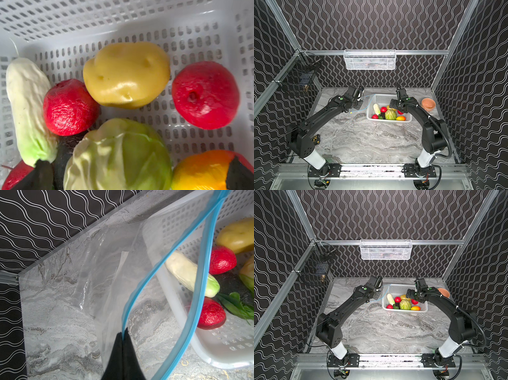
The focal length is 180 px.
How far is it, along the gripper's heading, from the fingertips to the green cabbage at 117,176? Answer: 22 mm
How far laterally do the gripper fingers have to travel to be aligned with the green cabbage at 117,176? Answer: Left 15 mm
